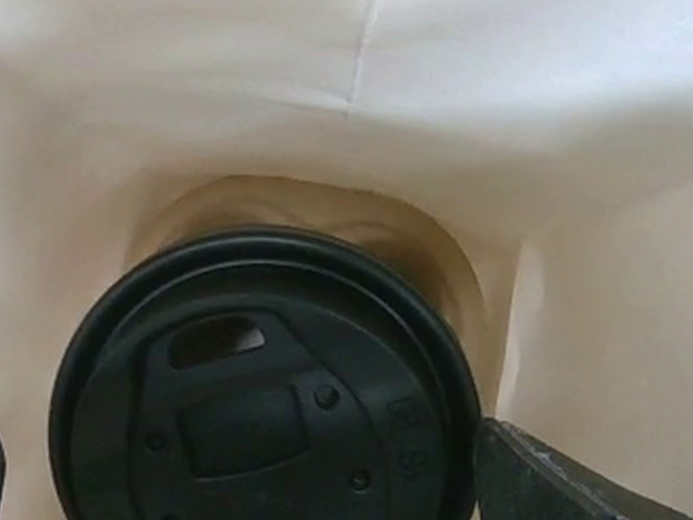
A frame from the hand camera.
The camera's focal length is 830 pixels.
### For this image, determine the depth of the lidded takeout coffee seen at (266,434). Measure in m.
0.150

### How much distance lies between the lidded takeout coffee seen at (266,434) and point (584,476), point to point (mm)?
57

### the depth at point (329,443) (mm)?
150

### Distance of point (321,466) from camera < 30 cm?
yep

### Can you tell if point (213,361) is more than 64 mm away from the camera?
yep

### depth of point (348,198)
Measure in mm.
200

